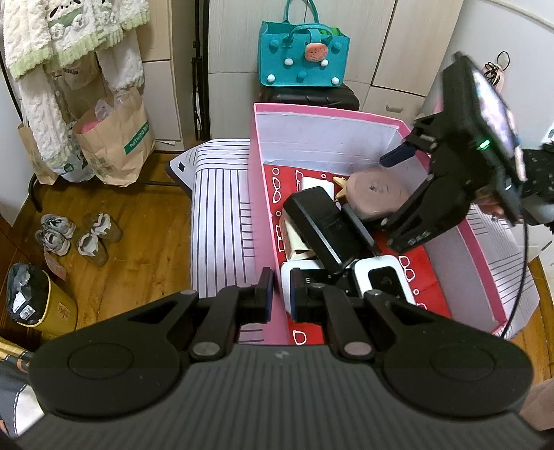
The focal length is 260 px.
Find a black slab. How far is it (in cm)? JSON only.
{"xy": [322, 228], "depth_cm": 26.0}
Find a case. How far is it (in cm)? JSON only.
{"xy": [377, 197], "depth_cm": 29.5}
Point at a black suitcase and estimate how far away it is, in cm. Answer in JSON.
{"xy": [311, 97], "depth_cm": 83.7}
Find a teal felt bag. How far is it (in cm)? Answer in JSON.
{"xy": [304, 55], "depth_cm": 72.0}
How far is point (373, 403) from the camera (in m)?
0.04
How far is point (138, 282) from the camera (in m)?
0.89
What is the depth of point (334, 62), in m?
0.78
